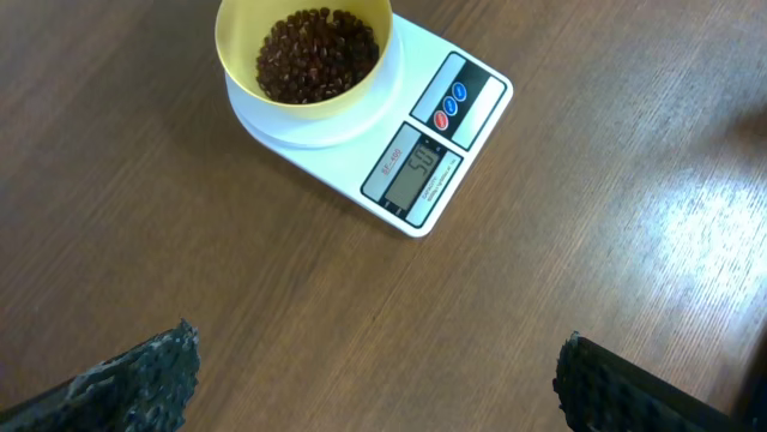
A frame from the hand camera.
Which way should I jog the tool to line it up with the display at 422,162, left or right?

Right.

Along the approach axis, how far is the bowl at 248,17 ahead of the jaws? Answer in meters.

Roughly 0.246 m.

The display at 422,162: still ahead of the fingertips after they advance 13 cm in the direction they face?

Yes.

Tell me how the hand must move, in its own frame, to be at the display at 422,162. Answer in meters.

0.030 m to the right, 0.024 m down, 0.221 m forward.

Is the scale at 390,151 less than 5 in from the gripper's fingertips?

No.

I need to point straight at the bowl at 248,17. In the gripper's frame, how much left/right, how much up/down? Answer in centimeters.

9.9 cm to the left, 7.9 cm up.

